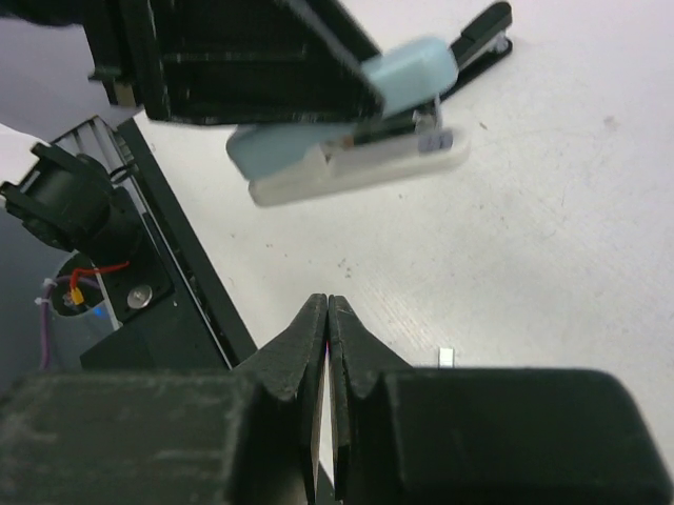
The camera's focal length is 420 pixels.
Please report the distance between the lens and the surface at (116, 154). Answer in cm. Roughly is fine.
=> 60 cm
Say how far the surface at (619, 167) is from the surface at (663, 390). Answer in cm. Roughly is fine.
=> 22 cm
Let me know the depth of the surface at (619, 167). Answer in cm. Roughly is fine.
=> 41 cm
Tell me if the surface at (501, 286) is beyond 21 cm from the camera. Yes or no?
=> yes
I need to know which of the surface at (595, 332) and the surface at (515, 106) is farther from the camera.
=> the surface at (515, 106)
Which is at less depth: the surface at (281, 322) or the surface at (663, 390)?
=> the surface at (663, 390)
